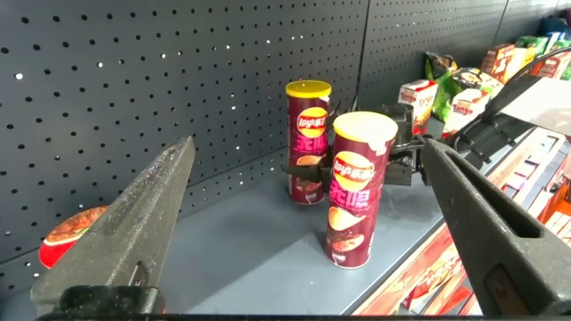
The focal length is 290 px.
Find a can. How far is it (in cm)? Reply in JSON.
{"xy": [366, 129], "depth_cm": 34.0}
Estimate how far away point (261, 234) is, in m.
0.483
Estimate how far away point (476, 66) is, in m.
1.150
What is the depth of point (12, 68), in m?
0.323
